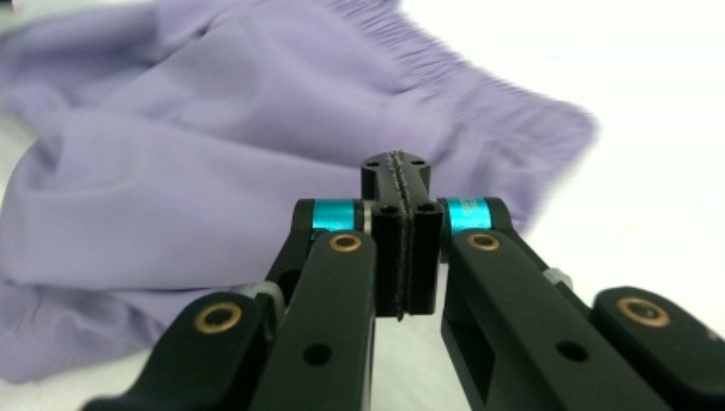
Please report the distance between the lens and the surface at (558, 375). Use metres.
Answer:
0.046
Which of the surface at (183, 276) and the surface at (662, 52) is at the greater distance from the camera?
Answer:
surface at (662, 52)
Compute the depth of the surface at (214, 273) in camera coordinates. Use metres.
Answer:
0.130
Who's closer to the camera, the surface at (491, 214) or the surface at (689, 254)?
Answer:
surface at (491, 214)
